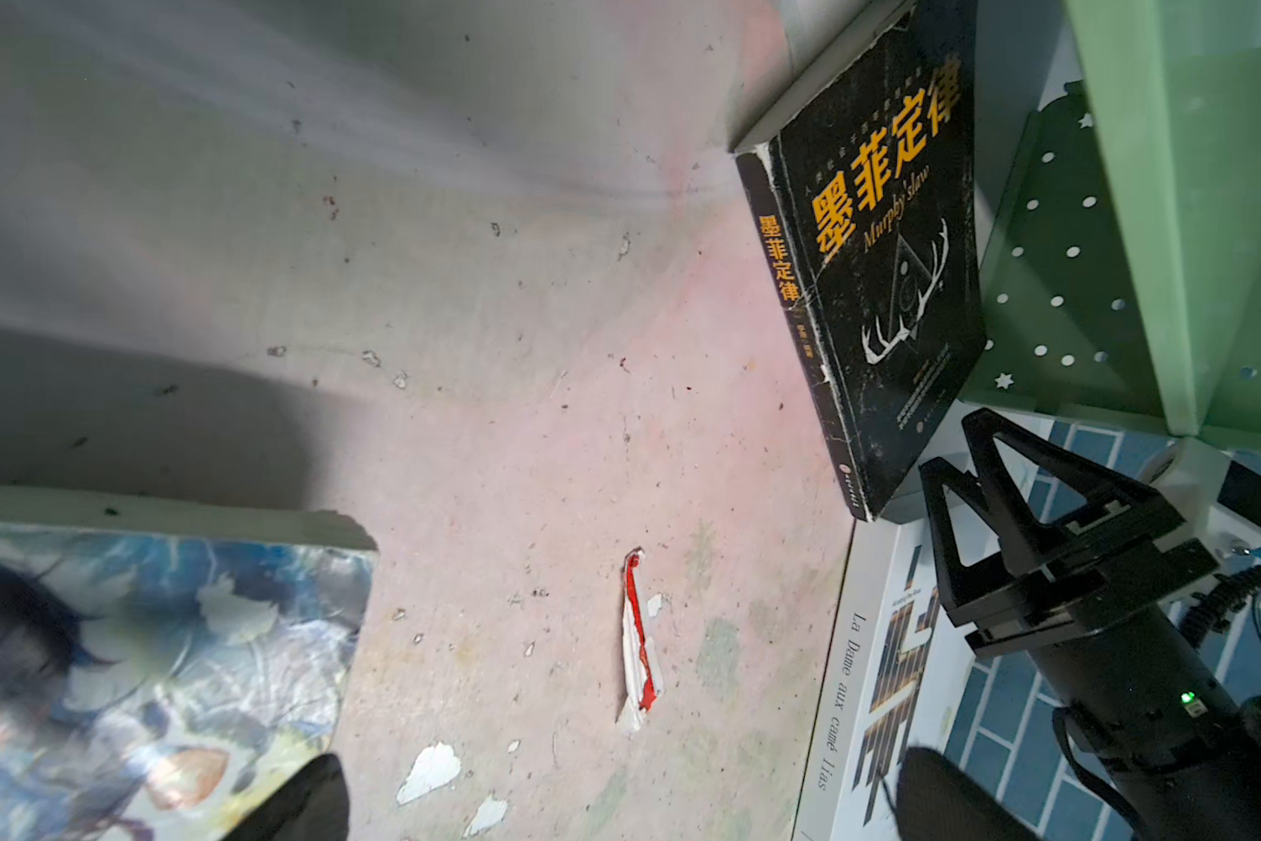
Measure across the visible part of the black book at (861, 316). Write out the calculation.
True span ≈ 20.9 cm
Edge pixels: (859, 56), (864, 519)
Span in the image = √((864 − 859)² + (519 − 56)²) = 463 px
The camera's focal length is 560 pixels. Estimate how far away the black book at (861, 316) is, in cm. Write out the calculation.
Distance = focal length × true span / span in the image = 560 × 20.9 / 463 = 25.3 cm
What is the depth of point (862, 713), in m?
0.351
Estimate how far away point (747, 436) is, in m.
0.254
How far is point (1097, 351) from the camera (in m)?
0.329
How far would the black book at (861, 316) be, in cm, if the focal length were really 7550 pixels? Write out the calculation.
Distance = focal length × true span / span in the image = 7550 × 20.9 / 463 = 340.8 cm
